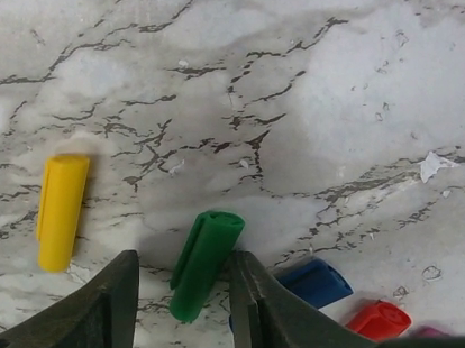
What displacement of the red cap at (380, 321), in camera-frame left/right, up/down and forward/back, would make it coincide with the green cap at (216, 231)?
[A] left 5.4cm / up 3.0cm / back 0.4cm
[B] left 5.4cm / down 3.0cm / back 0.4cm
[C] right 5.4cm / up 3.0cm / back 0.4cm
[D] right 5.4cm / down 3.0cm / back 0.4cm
A
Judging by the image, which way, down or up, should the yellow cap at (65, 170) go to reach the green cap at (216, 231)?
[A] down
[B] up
A
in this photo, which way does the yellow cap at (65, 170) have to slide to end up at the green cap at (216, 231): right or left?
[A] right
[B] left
A
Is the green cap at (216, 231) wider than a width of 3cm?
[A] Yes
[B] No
B
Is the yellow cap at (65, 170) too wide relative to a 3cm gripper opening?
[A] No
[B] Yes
A
